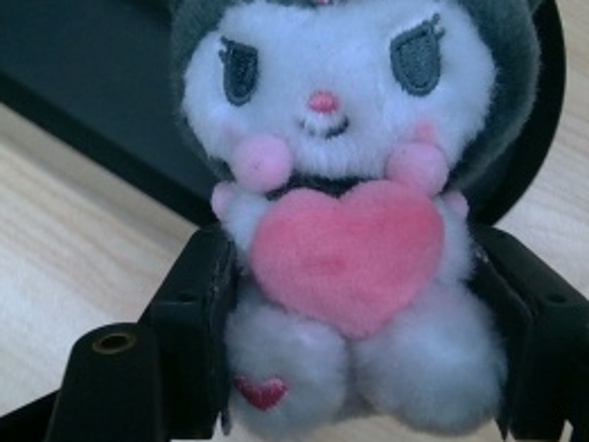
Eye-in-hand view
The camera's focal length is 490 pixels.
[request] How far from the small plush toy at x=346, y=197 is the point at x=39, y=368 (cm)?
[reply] ~16.1cm
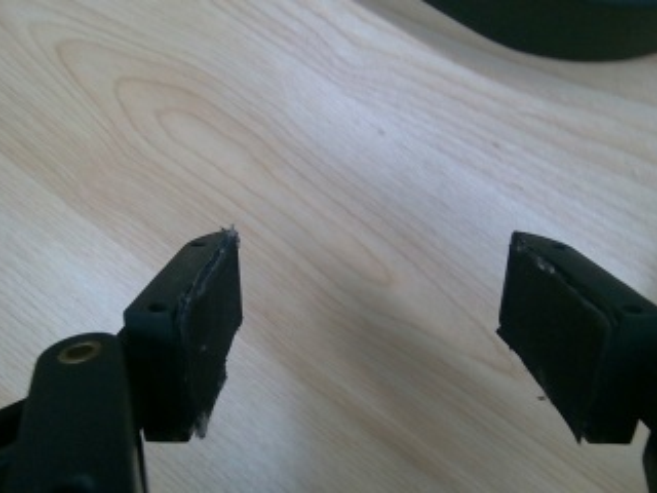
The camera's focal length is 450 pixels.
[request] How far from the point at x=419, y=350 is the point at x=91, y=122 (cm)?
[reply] ~14.3cm
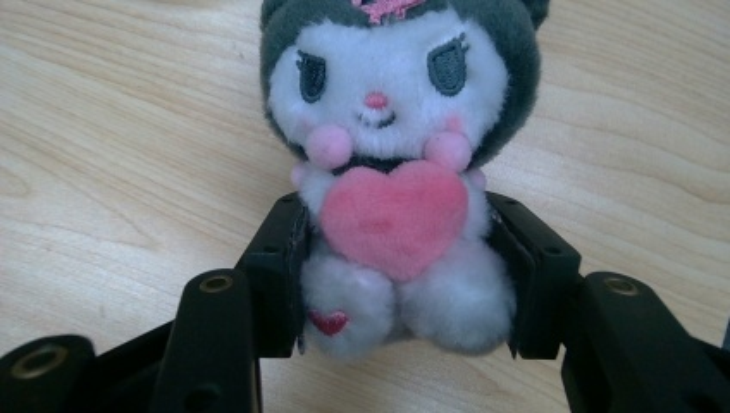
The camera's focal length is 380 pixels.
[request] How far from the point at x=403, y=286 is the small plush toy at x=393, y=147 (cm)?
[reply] ~2.9cm
